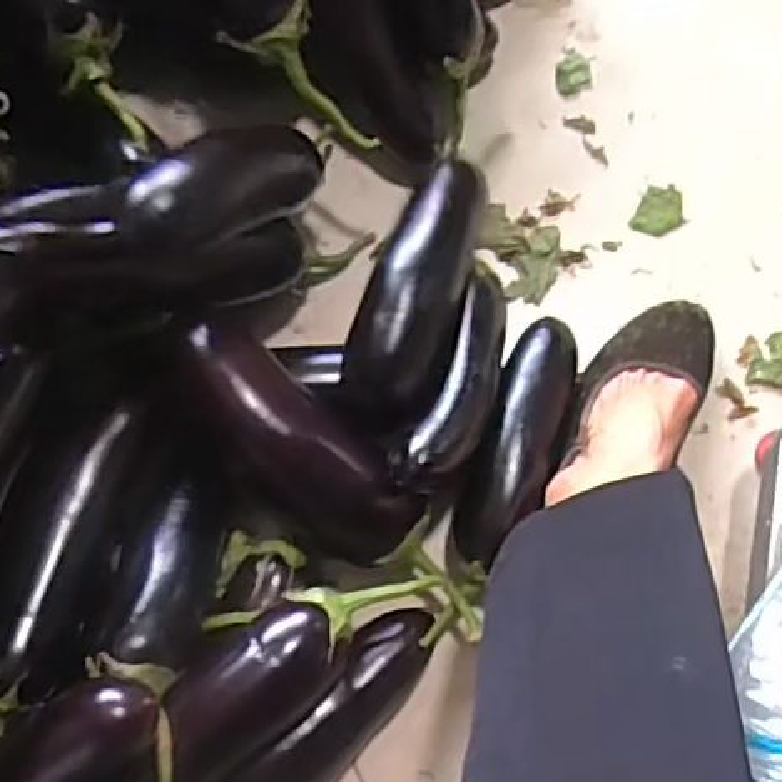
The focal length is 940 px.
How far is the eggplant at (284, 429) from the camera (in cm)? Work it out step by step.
Endpoints: (176, 339), (399, 546)
True span ≈ 20.3 cm
Span in the image = √((399 - 176)² + (546 - 339)²) = 304 px
Distance = focal length · true span / span in the image = 940 · 20.3 / 304 = 62.8 cm
